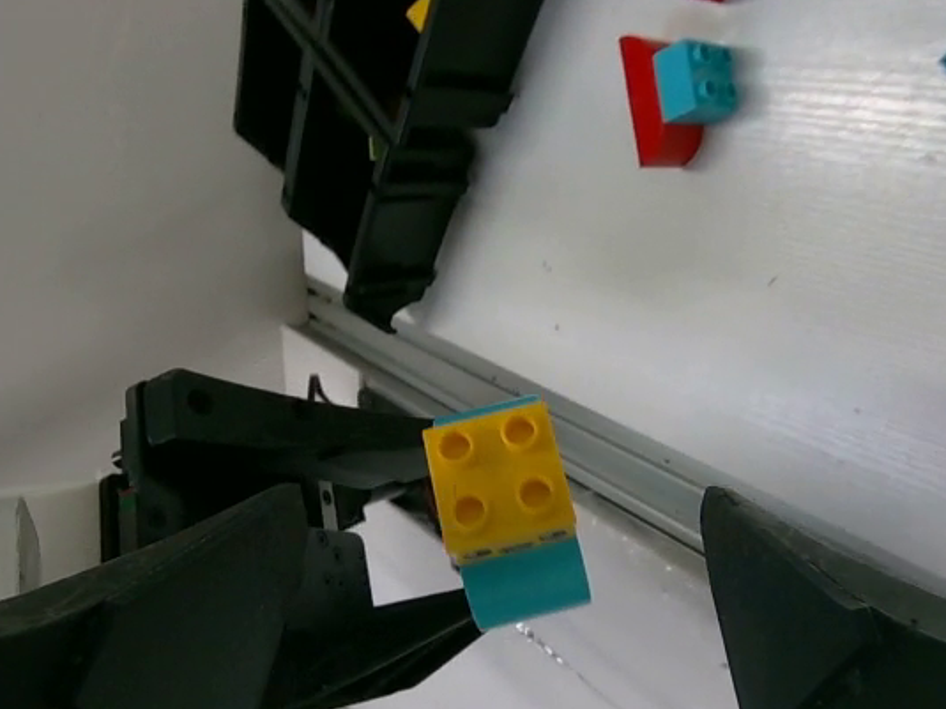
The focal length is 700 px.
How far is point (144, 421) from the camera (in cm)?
18.9
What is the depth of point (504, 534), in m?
0.163
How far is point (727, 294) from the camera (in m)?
0.357
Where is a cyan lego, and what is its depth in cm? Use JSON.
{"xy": [692, 69], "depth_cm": 31.1}
